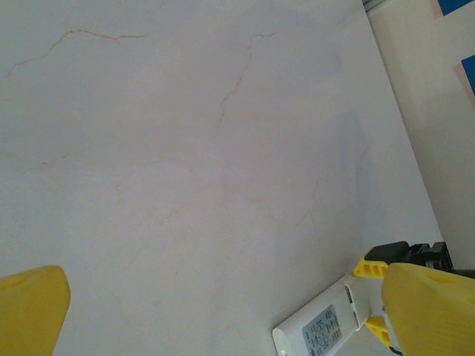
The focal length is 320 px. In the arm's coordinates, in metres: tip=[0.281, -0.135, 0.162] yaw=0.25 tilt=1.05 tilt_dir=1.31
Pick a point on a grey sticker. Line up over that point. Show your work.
Grey sticker: at (321, 332)
Going straight down, the gripper lands at: (75, 292)
Gap right in the image ≈ 0.233 m
Gap up in the image ≈ -0.036 m
Image right, in the arm's axes = (cos(yaw), sin(yaw)) = (cos(0.25), sin(0.25)) = (0.969, 0.247)
Image up, in the arm's axes = (-sin(yaw), cos(yaw)) = (-0.247, 0.969)
Move = gap right · image right + gap up · image up = 0.233 · (0.969, 0.247) + (-0.036) · (-0.247, 0.969) = (0.235, 0.023) m
New position = tip + move = (0.281, -0.135) + (0.235, 0.023) = (0.516, -0.112) m
Length of the move = √(0.235² + 0.023²) = 0.236 m
Lined up to begin with (within 0.02 m)? 0.236 ≥ 0.02, so no
